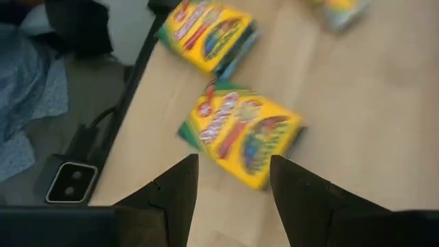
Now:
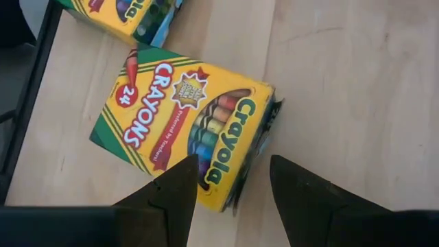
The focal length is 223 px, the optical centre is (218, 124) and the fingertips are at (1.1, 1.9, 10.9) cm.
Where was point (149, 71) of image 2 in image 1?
[221, 96]
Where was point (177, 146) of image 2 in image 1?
[234, 146]
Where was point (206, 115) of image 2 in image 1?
[255, 129]
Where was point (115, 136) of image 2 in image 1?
[194, 135]
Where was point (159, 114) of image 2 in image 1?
[225, 125]
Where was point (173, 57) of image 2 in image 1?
[239, 89]
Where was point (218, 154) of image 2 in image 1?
[261, 154]
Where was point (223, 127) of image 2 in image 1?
[266, 138]
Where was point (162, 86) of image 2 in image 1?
[229, 107]
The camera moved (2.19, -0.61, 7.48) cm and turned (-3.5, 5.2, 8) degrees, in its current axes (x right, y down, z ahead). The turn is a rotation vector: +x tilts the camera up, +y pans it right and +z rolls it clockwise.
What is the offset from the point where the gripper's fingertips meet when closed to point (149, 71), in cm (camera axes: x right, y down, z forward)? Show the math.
Same point in image 1: (221, 96)
Lens distortion: small
Without the rotation = (221, 96) rotated by (3.5, -5.2, -8) degrees = (196, 83)
Disparity in x = 196 - 149 = 47 px
Pixels from centre = 196 - 218 = -22 px
Depth = (focal length * move right - pixels from centre * move ahead) / disparity = (223 * 2.19 - (-22) * 7.48) / 47 = (488.37 - (-164.56)) / 47 = 652.93 / 47 = 13.9 cm
Right of the camera = (x - centre x) * depth / focal length = (149 - 218) * 13.9 / 223 = -4.3 cm
Down from the camera = (y - centre y) * depth / focal length = (71 - 124) * 13.9 / 223 = -3.3 cm
Offset = (right, down, depth) - fingertips = (-4.3, -3.3, 13.9) - (1.1, 1.9, 10.9) = (-5.4, -5.2, 3.0) cm
Would the fingertips close on that exact spot? no
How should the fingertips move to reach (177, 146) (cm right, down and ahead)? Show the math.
Same point in image 1: (234, 146)
Lens distortion: small
Without the rotation = (234, 146) rotated by (3.5, -5.2, -8) degrees = (216, 131)
Disparity in x = 216 - 177 = 39 px
Pixels from centre = 216 - 218 = -2 px
Depth = (focal length * move right - pixels from centre * move ahead) / disparity = (223 * 2.19 - (-2) * 7.48) / 39 = (488.37 - (-14.96)) / 39 = 503.33 / 39 = 12.9 cm
Right of the camera = (x - centre x) * depth / focal length = (177 - 218) * 12.9 / 223 = -2.4 cm
Down from the camera = (y - centre y) * depth / focal length = (146 - 124) * 12.9 / 223 = 1.3 cm
Offset = (right, down, depth) - fingertips = (-2.4, 1.3, 12.9) - (1.1, 1.9, 10.9) = (-3.5, -0.6, 2.0) cm
Would the fingertips close on that exact spot? no
